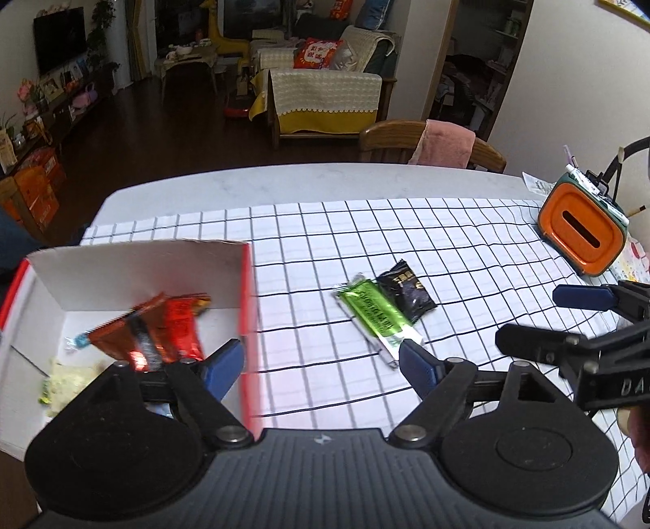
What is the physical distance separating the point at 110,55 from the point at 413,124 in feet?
14.413

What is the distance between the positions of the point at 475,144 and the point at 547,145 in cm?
42.2

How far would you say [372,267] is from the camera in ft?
1.321

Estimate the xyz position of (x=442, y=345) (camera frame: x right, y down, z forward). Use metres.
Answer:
(0.145, 0.089, 0.337)

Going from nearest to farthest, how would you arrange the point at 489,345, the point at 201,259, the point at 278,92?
the point at 201,259
the point at 489,345
the point at 278,92

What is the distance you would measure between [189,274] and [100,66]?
171.61 inches

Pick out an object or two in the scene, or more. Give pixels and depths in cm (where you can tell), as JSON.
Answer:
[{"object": "orange-red snack bag", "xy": [157, 328], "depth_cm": 22.7}, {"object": "black packet", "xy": [406, 291], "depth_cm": 34.7}, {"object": "pale yellowish packet", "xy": [67, 377]}, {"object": "box", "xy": [248, 293], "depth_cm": 24.2}, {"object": "small blue wrapped candy", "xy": [77, 340], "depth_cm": 27.2}, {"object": "green packet", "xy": [376, 311], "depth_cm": 33.6}]

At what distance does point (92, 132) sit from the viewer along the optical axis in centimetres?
211.9

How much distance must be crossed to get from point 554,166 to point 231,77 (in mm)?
3501

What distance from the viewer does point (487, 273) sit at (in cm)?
42.1

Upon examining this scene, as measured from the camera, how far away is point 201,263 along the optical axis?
27.5cm

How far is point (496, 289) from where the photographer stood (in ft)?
1.315

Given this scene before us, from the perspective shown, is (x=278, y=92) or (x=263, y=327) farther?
(x=278, y=92)

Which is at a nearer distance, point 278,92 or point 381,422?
point 381,422

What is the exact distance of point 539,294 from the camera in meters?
0.405

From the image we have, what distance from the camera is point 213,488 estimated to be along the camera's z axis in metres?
0.042

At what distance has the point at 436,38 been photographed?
150.1cm

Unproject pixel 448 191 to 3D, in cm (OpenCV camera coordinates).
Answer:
(25.0, -15.5, 54.7)
